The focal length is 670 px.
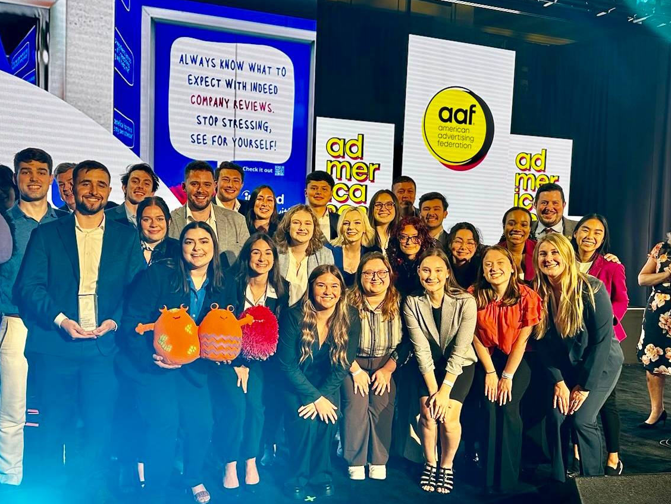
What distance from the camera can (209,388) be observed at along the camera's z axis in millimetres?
3311

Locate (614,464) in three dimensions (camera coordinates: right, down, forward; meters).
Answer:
(1.57, 1.20, 3.89)

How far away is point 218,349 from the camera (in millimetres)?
3291

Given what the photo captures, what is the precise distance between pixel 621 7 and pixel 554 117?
4.23ft

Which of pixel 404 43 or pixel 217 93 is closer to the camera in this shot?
pixel 217 93

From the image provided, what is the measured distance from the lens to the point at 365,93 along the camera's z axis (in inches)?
224

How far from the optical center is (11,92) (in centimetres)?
325

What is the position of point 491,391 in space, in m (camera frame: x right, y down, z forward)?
(0.83, 0.74, 3.63)

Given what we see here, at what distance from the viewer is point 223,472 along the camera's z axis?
11.0 ft

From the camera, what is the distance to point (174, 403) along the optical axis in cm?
323

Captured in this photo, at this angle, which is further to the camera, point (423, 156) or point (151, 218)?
point (423, 156)

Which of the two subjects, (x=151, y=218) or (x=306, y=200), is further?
(x=306, y=200)

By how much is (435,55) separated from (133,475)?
358 cm

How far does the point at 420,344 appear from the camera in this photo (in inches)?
141

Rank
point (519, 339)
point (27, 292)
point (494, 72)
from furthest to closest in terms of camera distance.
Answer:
point (494, 72)
point (519, 339)
point (27, 292)

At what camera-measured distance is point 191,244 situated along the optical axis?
10.7ft

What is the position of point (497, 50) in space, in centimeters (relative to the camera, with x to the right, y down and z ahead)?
(122, -151, 514)

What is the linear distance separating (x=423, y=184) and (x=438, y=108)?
23.5 inches

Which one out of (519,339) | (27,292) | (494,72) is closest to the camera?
(27,292)

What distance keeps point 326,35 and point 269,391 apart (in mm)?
3297

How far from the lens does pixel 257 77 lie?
13.7 ft

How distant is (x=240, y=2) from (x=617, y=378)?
10.4 feet

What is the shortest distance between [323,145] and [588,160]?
3.21 m
